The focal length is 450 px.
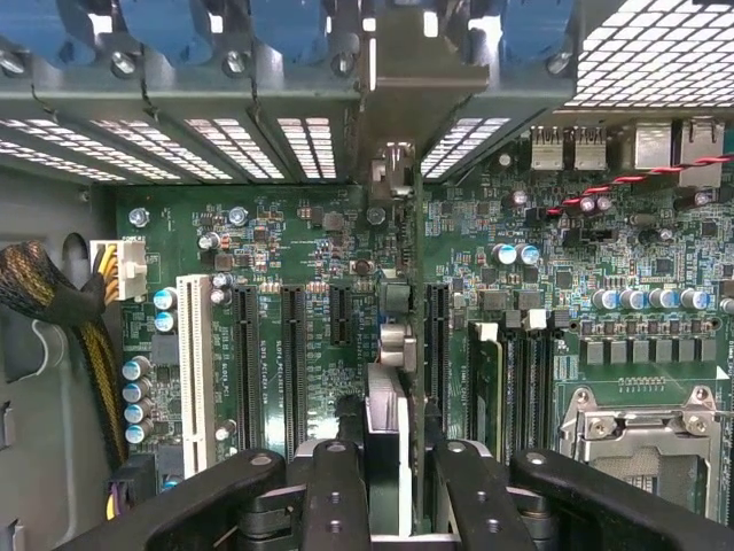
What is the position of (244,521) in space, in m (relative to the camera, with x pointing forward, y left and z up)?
(0.095, 0.026, -0.051)

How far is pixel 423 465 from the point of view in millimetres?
114

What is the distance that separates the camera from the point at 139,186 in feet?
0.622

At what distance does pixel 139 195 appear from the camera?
0.622ft

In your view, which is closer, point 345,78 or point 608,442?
point 345,78

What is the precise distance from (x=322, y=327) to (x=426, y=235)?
2.35 inches

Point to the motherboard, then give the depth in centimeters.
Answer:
[298, 242], 19.4 centimeters

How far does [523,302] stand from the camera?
194 millimetres

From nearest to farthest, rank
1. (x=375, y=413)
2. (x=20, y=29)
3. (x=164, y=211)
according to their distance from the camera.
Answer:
(x=20, y=29)
(x=375, y=413)
(x=164, y=211)

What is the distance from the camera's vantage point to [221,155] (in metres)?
0.136

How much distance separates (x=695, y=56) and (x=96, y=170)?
183 millimetres

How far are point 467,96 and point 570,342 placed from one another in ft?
0.488

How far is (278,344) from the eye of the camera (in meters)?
0.196

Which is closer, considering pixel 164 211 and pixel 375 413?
pixel 375 413

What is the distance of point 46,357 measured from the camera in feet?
0.474

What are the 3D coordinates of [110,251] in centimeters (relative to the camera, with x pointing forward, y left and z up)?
(16.6, 9.5, 1.1)

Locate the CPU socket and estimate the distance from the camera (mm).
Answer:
(642,431), 200 mm

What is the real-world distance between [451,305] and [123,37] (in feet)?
0.500

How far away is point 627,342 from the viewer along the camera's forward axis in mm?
197

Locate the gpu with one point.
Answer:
[390, 356]
